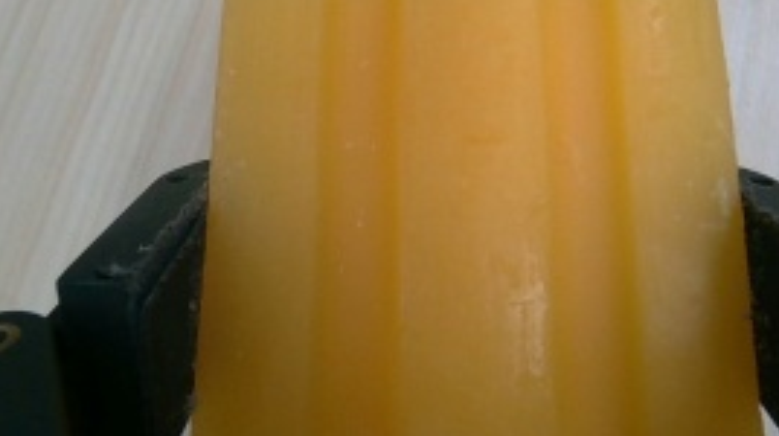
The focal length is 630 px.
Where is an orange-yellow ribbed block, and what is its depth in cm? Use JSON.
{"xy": [475, 327], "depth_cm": 7.2}
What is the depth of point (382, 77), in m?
0.079
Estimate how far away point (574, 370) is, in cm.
7.2
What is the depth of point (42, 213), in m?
0.214
